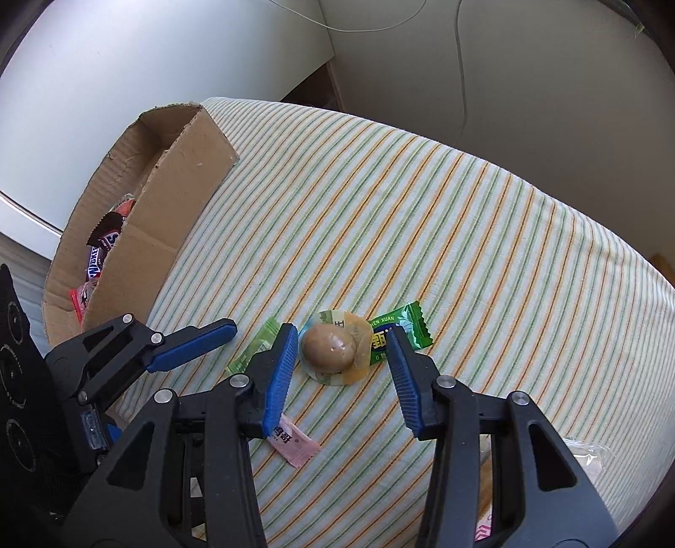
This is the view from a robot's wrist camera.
Input: How do point [211, 128] and the dark green candy near [400, 331] compare, which is closer to the camera?
Output: dark green candy near [400, 331]
Input: How far apart are point [342, 362] and the vacuum-packed brown egg near [331, 347] in real space, point to point in mm? Just the number.
Output: 9
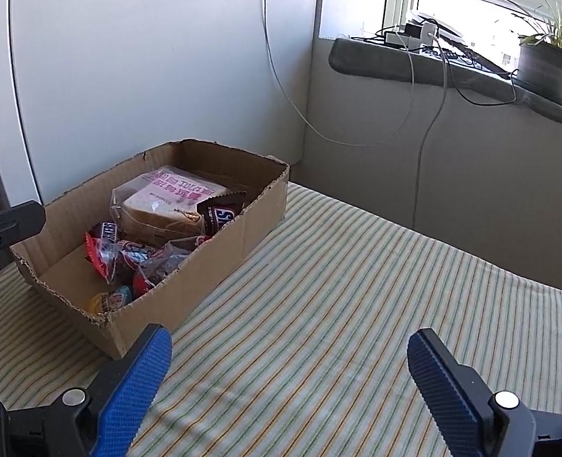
Input: How do point [400, 254] and point [144, 427] compare, which is closer to the camera?
Output: point [144, 427]
Input: How far apart are point [252, 174] and point [257, 11] in real space, point to point in mm? Just the number.
Output: 327
